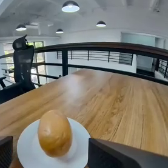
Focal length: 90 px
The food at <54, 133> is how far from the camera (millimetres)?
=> approximately 119 mm
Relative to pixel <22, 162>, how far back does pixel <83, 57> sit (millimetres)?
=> approximately 6569 mm
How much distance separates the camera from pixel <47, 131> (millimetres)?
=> approximately 118 mm
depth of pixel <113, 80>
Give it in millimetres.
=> approximately 581 mm
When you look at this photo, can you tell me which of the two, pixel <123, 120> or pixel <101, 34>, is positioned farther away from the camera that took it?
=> pixel <101, 34>
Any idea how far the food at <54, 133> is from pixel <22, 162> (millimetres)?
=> approximately 84 mm
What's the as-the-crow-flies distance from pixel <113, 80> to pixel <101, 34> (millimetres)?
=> approximately 6345 mm
